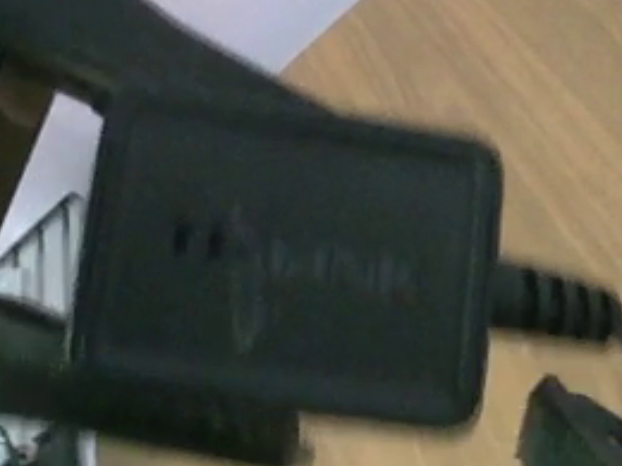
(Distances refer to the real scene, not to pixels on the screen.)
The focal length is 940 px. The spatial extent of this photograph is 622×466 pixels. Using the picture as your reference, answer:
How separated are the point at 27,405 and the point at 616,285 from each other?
30.8cm

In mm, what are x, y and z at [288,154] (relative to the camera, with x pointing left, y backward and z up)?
(3, -100, 9)

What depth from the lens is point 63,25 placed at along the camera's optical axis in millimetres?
110

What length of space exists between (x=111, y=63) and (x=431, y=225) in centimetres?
4.4

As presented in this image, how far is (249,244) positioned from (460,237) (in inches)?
0.83

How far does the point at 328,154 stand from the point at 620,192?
32.4cm

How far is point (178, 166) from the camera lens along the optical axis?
0.330 feet

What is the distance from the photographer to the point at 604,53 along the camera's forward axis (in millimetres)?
442

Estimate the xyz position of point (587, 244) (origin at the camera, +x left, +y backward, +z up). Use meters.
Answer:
(-0.110, -0.395, -0.004)

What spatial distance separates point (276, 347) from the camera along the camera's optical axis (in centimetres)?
9.7

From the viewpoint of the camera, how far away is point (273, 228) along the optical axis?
0.321 ft

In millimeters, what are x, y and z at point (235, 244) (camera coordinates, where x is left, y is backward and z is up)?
(8, -98, -1)

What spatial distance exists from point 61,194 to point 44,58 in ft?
2.078

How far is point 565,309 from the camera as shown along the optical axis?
11.4 centimetres

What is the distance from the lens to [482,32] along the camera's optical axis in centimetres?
50.7

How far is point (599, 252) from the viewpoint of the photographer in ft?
1.281

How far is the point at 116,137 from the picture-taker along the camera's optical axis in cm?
10.1
